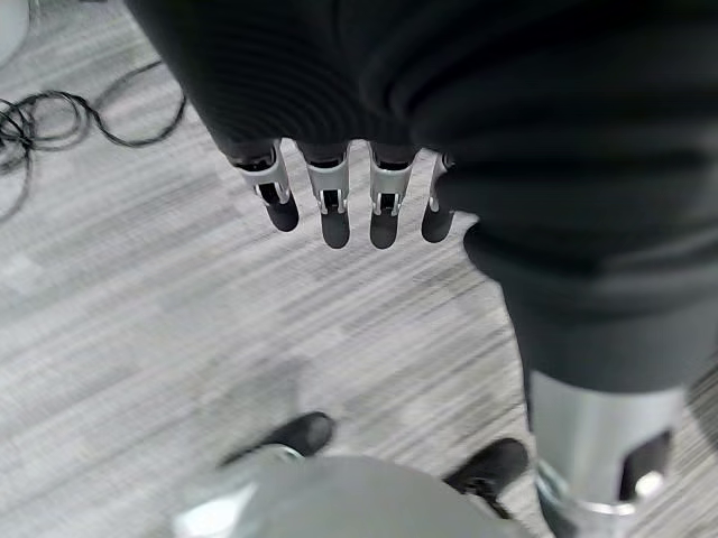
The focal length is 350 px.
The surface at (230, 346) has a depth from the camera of 561 mm.
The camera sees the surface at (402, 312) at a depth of 602 mm.
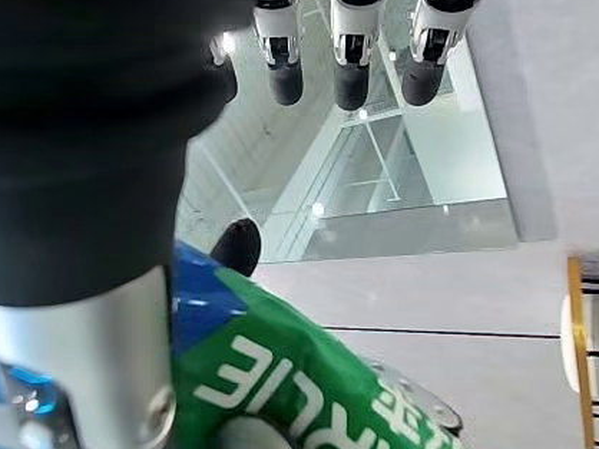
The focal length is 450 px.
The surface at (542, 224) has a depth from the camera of 604 mm.
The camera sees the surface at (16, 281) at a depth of 67 mm.
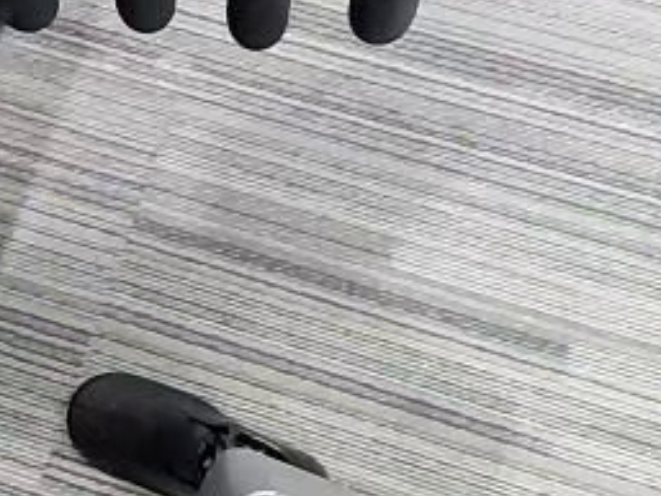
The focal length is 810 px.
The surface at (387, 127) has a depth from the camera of 605 mm.
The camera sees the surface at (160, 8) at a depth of 187 mm.
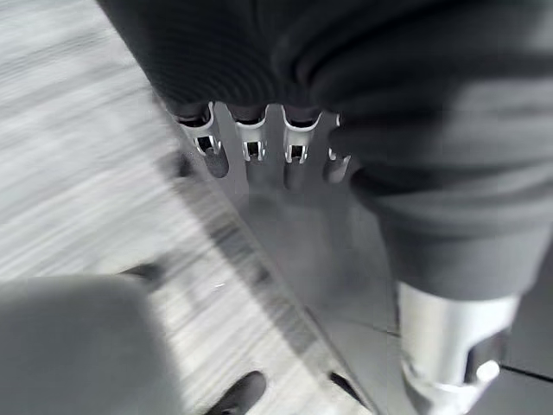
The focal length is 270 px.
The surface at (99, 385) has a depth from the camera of 190 mm.
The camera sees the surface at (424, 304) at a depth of 83 mm.
